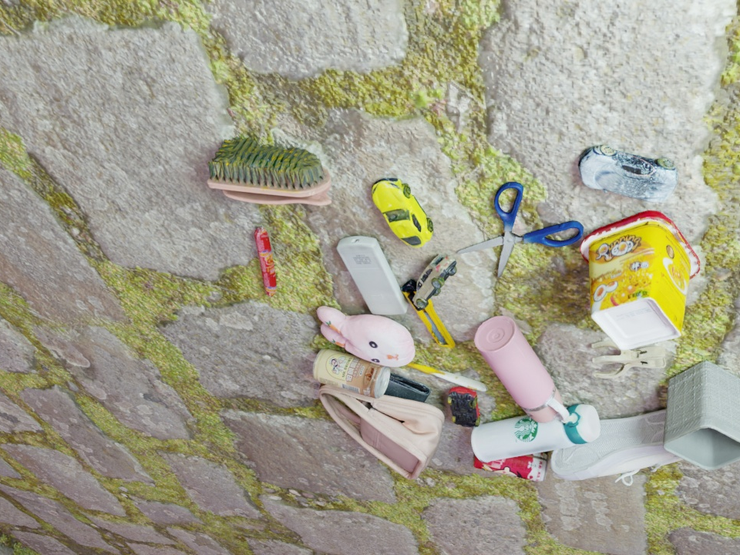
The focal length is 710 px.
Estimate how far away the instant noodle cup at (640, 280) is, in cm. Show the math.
Edges: (640, 212), (640, 348)
True size across the line of sight ≈ 15.4 cm
Size in the image = 348 - 212 = 136 px
Depth = focal length * true size / size in the image = 710 * 15.4 / 136 = 80.4 cm
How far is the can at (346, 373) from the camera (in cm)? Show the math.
Edges: (314, 363), (388, 383)
True size across the line of sight ≈ 12.6 cm
Size in the image = sqrt((388 - 314)^2 + (383 - 363)^2) = 77 px
Depth = focal length * true size / size in the image = 710 * 12.6 / 77 = 116.2 cm
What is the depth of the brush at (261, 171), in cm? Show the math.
Edges: (208, 163), (330, 187)
True size across the line of sight ≈ 15.0 cm
Size in the image = sqrt((330 - 208)^2 + (187 - 163)^2) = 124 px
Depth = focal length * true size / size in the image = 710 * 15.0 / 124 = 85.9 cm
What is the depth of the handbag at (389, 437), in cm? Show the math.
Edges: (319, 397), (442, 428)
True size across the line of sight ≈ 22.3 cm
Size in the image = sqrt((442 - 319)^2 + (428 - 397)^2) = 127 px
Depth = focal length * true size / size in the image = 710 * 22.3 / 127 = 124.7 cm
